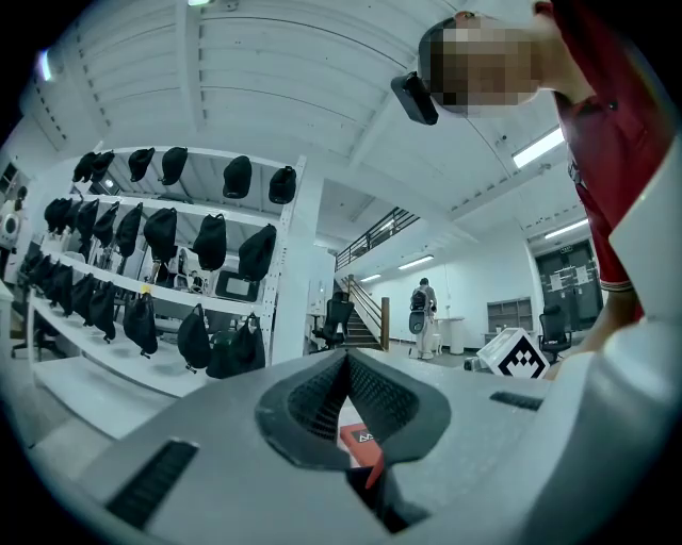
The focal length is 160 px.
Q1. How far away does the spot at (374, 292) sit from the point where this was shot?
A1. The estimated depth of the spot at (374, 292) from the camera is 6.01 m.

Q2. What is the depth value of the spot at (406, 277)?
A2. The distance between the lens and the spot at (406, 277) is 4.79 m.

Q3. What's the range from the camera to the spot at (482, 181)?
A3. The distance between the lens and the spot at (482, 181) is 1.75 m.

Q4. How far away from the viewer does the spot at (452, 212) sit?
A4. The range from the camera to the spot at (452, 212) is 2.50 m.

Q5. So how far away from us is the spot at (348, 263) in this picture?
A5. From the lens, the spot at (348, 263) is about 5.62 m away.

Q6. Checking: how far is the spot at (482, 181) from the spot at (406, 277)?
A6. A straight line from the spot at (482, 181) to the spot at (406, 277) would be 3.40 m long.

